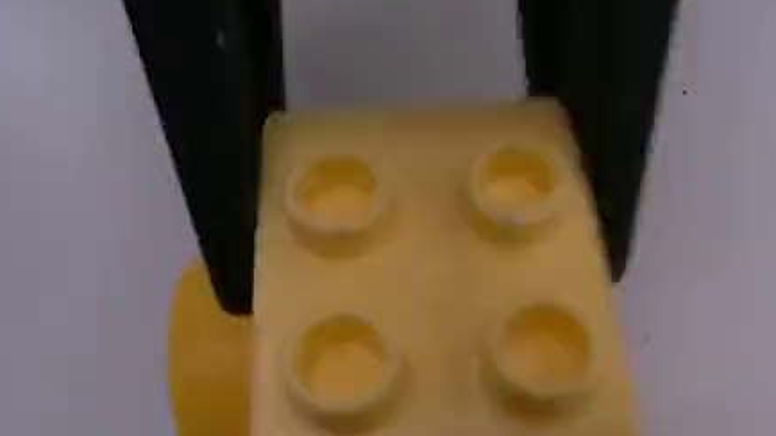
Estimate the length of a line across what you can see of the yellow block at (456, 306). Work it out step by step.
Real span ≈ 3.1 cm
Edge pixels: (255, 317), (611, 298)
Apparent span = sqrt((611 - 255)^2 + (317 - 298)^2) = 357 px
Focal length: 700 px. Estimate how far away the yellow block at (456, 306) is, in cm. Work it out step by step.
Depth = focal length * real span / apparent span = 700 * 3.1 / 357 = 6.1 cm
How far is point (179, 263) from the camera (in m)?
0.129
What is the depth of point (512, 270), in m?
0.062
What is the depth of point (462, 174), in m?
0.067
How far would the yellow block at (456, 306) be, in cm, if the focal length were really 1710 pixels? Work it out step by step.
Depth = focal length * real span / apparent span = 1710 * 3.1 / 357 = 14.8 cm
